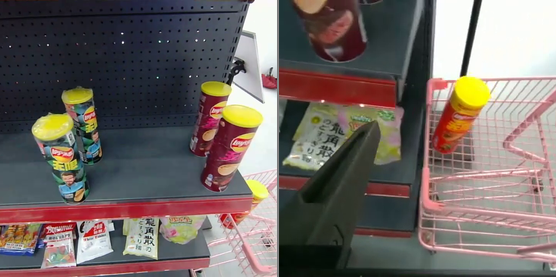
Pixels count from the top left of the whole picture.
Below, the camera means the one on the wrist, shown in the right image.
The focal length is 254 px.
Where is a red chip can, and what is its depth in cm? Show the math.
Pixel: (458, 114)
Edges: (444, 109), (473, 121)
Size in pixels = √((473 - 444)² + (121 - 109)²) = 31 px
Physical size ≈ 6.3 cm
Distance from the camera = focal length · physical size / size in pixels = 254 · 6.3 / 31 = 51.6 cm
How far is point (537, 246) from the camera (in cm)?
69.6
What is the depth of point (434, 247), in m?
0.983
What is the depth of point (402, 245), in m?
1.097
